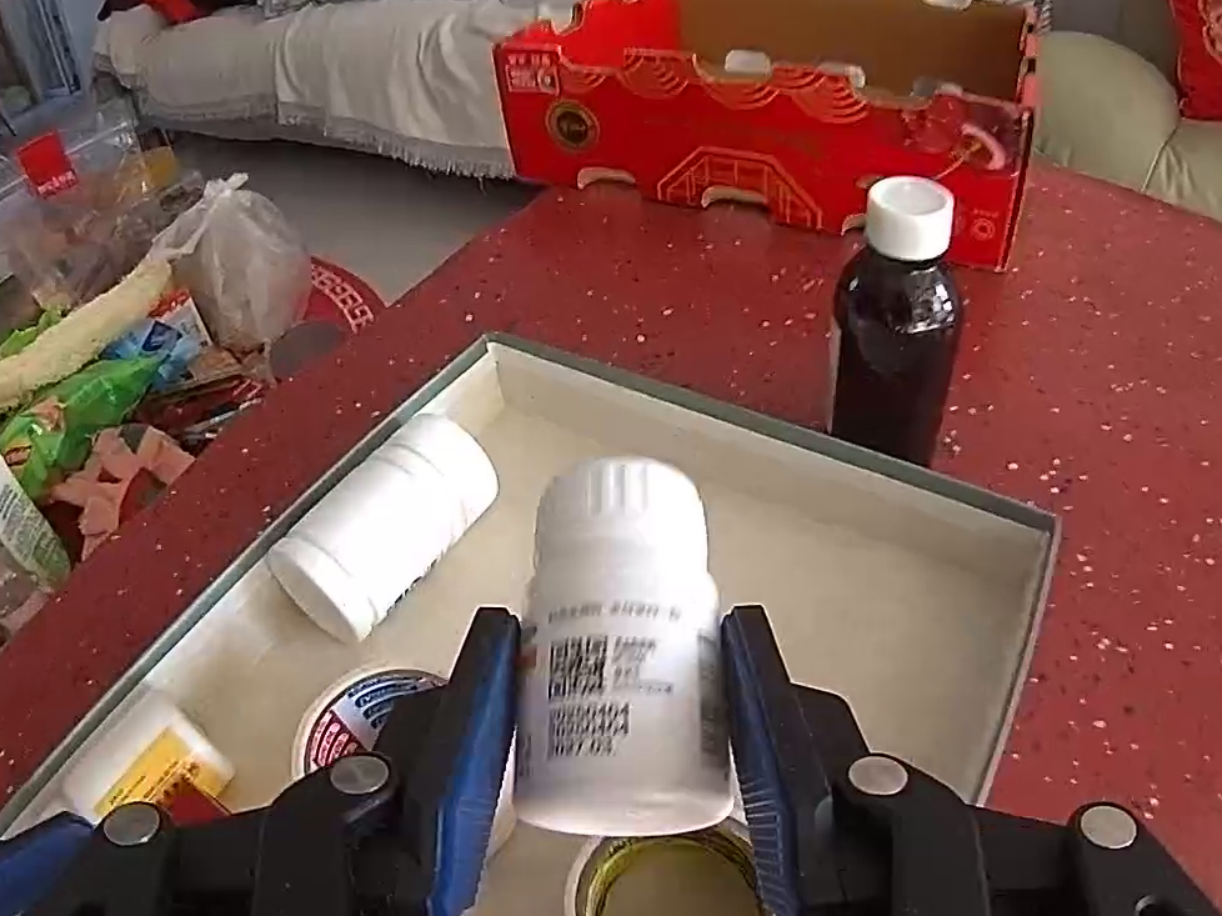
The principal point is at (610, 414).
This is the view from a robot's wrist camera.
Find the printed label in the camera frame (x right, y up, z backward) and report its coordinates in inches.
(0.0, -1.2, -4.0)

